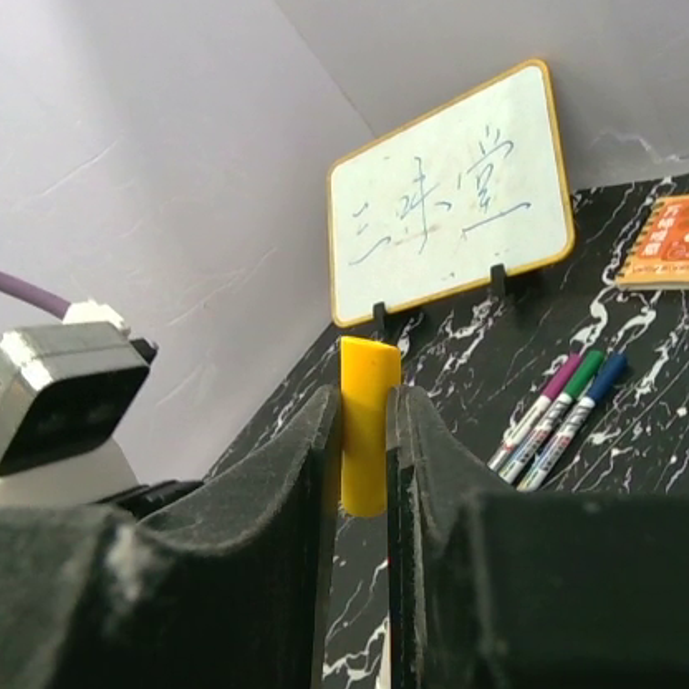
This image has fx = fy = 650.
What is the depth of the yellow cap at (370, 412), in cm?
15.4
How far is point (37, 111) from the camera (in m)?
0.656
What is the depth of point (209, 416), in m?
0.777
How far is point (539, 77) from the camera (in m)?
0.623
